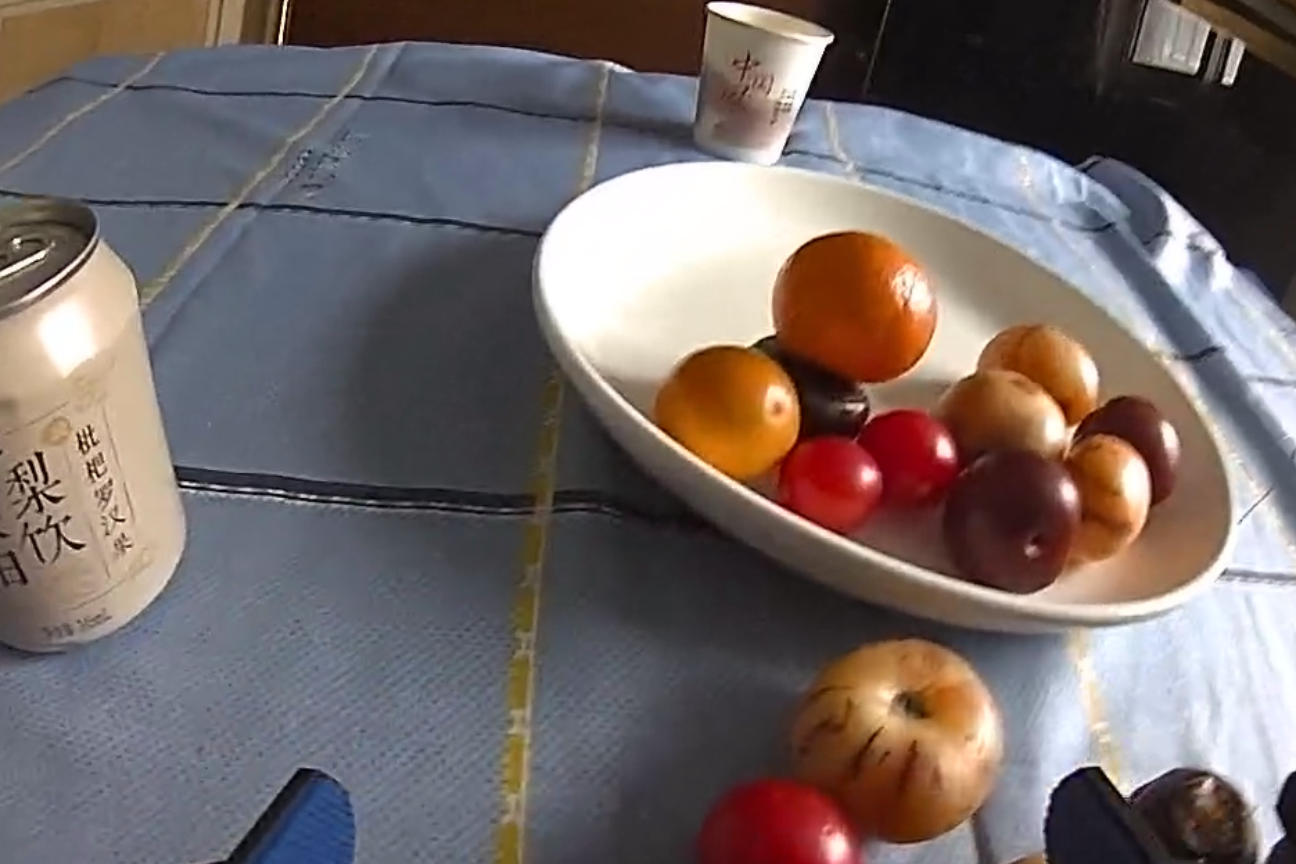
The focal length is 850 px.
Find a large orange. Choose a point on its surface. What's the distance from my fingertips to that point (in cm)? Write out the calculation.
Where the fingertips would meet: pixel (695, 764), depth ≈ 13.1 cm
Large orange: pixel (851, 301), depth ≈ 22.0 cm
Ahead = object depth − fingertip depth = 22.0 − 13.1 = 8.9 cm
Right of the fingertips ≈ 4.2 cm
Down from the fingertips ≈ -9.9 cm
Distance = √(ahead² + right² + down²) = √(8.9² + 4.2² + (-9.9)²) = 14.0 cm
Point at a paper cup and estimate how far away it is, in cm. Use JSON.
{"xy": [760, 57], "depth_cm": 40.3}
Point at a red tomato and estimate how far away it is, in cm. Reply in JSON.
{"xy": [775, 852], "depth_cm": 14.6}
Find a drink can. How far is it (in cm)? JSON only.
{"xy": [13, 382], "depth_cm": 11.5}
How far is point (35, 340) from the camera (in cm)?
11.7
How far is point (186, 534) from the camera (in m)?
0.19
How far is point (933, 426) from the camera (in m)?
0.23
